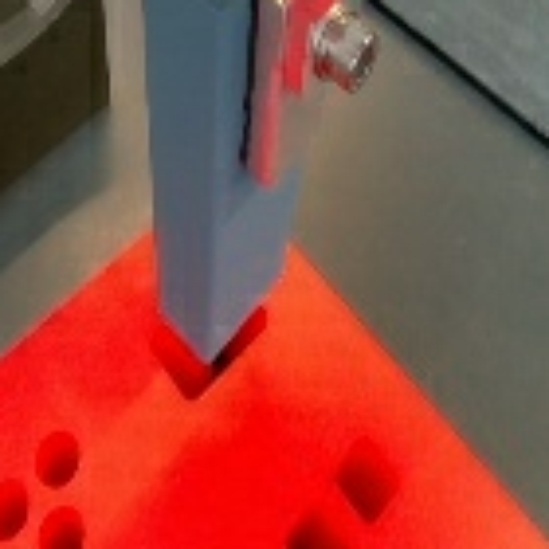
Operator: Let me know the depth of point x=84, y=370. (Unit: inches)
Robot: I'd estimate 8.6 in.
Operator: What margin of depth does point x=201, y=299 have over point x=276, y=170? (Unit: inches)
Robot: Around 1.1 in, I think.
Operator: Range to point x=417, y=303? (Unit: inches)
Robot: It's 12.3 in away.
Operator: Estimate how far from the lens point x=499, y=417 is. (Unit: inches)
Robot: 11.5 in from the camera.
